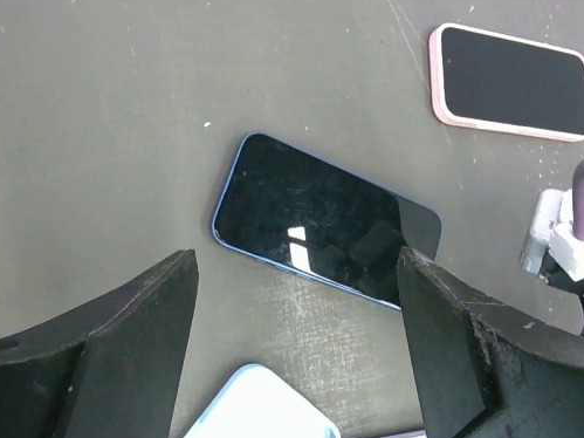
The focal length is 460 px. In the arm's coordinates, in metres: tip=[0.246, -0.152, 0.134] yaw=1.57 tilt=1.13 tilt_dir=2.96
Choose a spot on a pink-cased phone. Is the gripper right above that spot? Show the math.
Pink-cased phone: pixel (513, 81)
Where the gripper would land: (222, 281)
Gap right in the image ≈ 0.214 m
Gap up in the image ≈ 0.152 m
Image right, in the arm's axes = (cos(yaw), sin(yaw)) = (cos(1.57), sin(1.57)) = (0.001, 1.000)
Image up, in the arm's axes = (-sin(yaw), cos(yaw)) = (-1.000, 0.001)
Move = gap right × image right + gap up × image up = 0.214 × (0.001, 1.000) + 0.152 × (-1.000, 0.001) = (-0.152, 0.214) m
Goal = tip + move = (0.246, -0.152) + (-0.152, 0.214) = (0.094, 0.062) m
Distance to move = √((-0.152)² + 0.214²) = 0.262 m
Lined up (within 0.02 m)? 0.262 ≥ 0.02, so no
